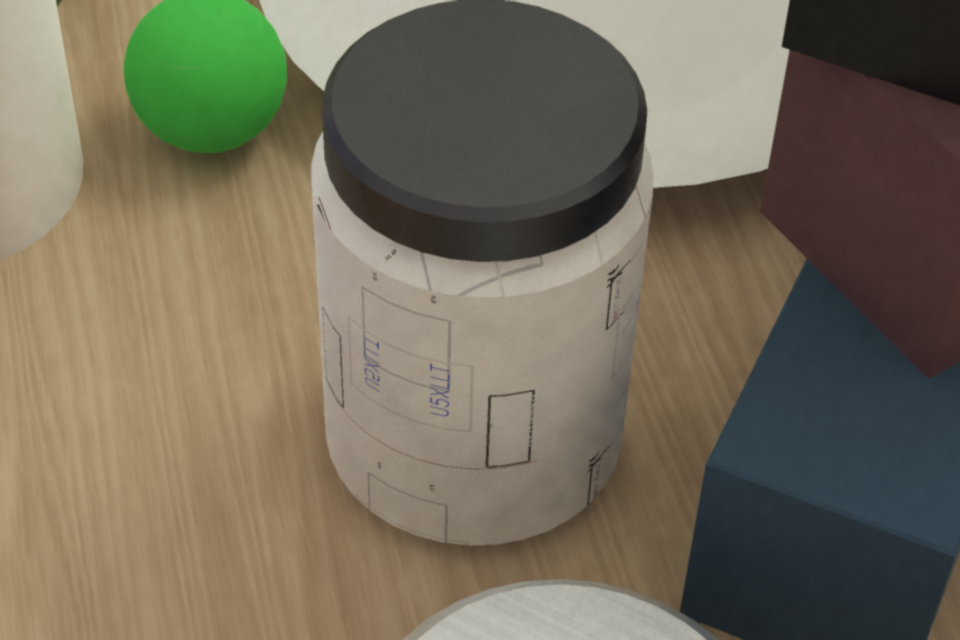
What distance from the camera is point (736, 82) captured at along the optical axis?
0.56m

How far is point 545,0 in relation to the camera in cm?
57.9

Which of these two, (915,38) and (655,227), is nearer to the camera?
(915,38)

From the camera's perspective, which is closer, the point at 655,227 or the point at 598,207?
the point at 598,207

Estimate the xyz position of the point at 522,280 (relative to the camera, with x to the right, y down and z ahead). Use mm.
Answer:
(8, -8, 388)

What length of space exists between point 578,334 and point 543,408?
2.1 cm

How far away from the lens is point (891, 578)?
1.325ft

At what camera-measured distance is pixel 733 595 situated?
0.43 meters

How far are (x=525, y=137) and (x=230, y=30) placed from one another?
0.486ft

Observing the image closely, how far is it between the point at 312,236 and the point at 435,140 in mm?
138

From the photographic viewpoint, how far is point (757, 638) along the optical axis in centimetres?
43.9

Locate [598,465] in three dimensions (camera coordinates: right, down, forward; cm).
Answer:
(2.7, 3.3, 45.0)

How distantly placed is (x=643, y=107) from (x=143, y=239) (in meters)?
0.17

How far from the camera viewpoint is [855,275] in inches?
16.83

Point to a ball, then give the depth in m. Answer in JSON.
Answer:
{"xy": [205, 73], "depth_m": 0.509}

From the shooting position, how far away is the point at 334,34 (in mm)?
552

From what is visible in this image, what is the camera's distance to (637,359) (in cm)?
49.5

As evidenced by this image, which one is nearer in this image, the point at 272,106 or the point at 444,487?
the point at 444,487
